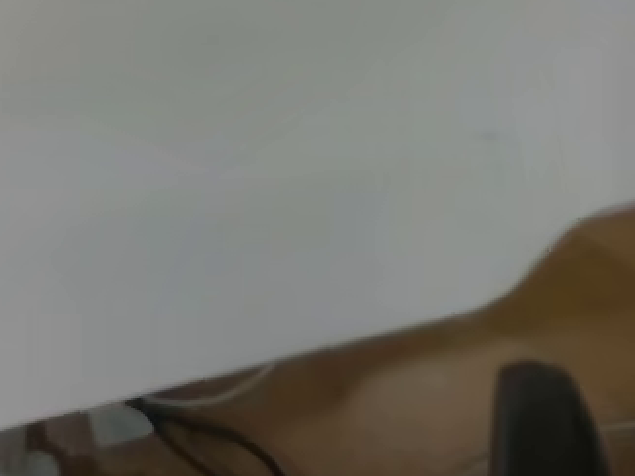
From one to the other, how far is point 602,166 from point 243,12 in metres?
0.143

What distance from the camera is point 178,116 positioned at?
43.3 cm

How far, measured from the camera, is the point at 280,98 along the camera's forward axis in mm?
434

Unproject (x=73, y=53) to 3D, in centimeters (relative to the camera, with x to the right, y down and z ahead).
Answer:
(-8.9, -6.8, 43.8)

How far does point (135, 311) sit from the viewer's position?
0.421 meters

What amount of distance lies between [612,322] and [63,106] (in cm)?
104.2

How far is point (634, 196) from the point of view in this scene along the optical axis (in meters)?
0.423

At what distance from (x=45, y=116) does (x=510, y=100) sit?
169 millimetres

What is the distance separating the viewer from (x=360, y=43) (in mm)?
437

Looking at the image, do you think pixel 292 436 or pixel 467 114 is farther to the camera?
pixel 292 436

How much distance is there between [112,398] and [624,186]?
19.4cm

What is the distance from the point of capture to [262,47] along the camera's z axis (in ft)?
1.433

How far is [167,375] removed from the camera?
0.417m

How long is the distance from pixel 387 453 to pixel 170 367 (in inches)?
39.07

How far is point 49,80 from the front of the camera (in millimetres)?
436

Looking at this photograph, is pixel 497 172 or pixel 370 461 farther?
pixel 370 461

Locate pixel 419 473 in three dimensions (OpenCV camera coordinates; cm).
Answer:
(11.6, 26.7, 137.6)

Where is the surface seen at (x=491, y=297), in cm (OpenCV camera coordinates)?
(6.1, 2.1, 41.7)

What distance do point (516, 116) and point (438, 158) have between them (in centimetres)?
3.3

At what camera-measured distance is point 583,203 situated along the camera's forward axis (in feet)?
1.388

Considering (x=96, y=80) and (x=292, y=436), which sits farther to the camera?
(x=292, y=436)
